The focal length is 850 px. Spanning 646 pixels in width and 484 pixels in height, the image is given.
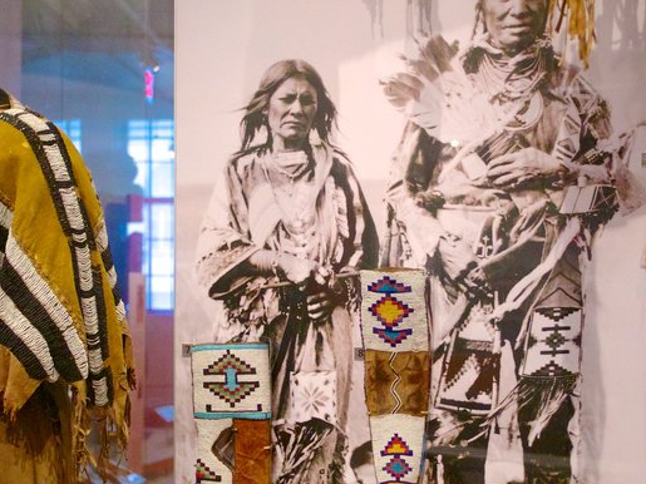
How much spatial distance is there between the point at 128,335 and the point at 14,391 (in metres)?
0.39

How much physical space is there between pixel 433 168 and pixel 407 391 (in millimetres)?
607

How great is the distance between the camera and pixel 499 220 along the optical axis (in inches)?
89.2

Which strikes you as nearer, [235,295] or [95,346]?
[95,346]

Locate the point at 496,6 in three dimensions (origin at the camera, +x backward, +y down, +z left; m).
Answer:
(-2.30, -0.64, -0.47)

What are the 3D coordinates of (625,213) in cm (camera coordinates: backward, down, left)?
(-220, -8, -80)

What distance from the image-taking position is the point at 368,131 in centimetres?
235

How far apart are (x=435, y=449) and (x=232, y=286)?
0.72m

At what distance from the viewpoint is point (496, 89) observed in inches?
90.1

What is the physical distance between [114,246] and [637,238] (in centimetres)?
152

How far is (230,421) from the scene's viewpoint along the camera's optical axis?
2356mm

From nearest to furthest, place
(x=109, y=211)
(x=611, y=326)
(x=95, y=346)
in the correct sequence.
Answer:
(x=95, y=346) < (x=611, y=326) < (x=109, y=211)

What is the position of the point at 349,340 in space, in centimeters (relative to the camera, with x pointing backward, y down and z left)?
(-234, 27, -7)

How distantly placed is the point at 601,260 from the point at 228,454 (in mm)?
1143

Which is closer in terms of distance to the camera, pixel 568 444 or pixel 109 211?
pixel 568 444

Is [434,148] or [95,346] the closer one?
[95,346]

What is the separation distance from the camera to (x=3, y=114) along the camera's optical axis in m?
1.88

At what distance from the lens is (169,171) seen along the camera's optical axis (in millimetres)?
2704

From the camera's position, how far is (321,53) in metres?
2.40

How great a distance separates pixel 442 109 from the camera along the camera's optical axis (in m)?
2.31

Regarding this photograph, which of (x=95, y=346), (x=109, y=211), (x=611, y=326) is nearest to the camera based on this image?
(x=95, y=346)

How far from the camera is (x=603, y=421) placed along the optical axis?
220 cm

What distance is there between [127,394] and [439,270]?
875 mm
